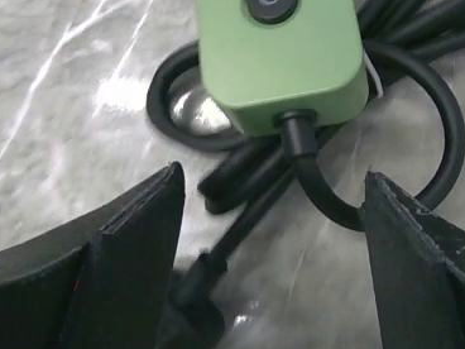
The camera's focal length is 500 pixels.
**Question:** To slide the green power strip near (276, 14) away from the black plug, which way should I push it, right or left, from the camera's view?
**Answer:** right

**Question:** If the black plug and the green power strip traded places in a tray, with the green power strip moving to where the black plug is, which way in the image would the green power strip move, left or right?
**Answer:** left

